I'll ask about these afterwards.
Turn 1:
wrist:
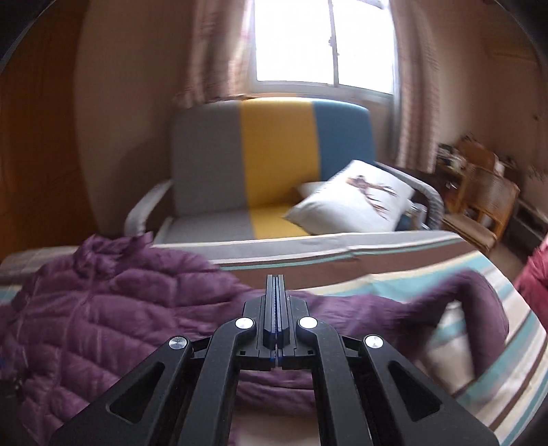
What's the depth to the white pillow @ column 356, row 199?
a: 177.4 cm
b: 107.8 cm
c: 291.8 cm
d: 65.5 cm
d
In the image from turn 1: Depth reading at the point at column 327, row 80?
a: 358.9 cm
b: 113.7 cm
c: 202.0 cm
b
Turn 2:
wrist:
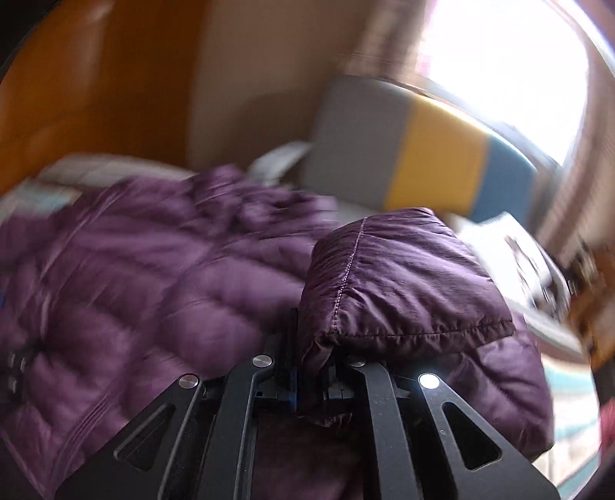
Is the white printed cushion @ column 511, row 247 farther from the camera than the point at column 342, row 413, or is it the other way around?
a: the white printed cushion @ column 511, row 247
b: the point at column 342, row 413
a
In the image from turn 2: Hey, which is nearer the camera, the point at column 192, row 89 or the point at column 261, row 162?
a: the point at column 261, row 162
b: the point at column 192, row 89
a
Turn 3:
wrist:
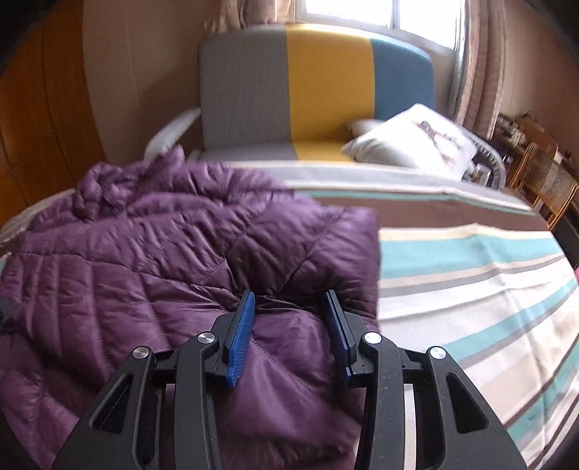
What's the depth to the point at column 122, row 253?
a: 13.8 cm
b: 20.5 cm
a
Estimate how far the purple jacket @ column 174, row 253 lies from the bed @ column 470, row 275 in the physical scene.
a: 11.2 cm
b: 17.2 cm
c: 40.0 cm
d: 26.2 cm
d
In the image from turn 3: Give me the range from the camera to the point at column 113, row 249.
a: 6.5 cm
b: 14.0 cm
b
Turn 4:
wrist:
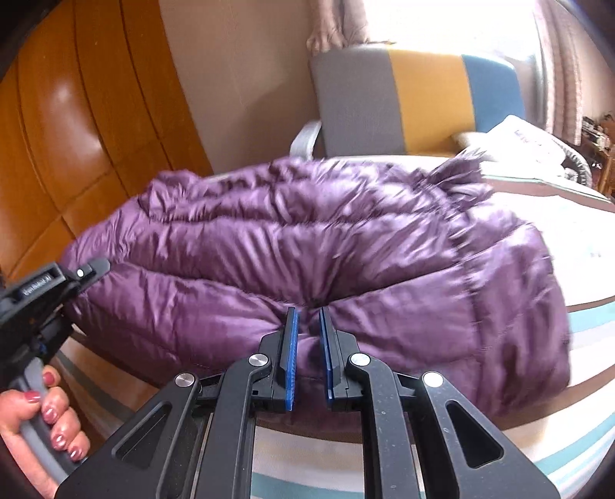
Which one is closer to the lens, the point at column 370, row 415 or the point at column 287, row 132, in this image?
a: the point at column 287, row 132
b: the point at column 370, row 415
b
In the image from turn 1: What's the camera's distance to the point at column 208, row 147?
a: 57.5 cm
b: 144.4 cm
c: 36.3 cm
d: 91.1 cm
d
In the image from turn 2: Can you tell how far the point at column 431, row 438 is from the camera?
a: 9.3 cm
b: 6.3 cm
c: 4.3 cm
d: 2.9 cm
c
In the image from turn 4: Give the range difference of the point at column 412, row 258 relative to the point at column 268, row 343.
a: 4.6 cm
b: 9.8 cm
a
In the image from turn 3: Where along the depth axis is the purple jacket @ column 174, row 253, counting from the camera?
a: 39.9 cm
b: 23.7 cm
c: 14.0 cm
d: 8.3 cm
c
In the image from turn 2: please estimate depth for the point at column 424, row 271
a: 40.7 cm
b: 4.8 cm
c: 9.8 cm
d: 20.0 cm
c
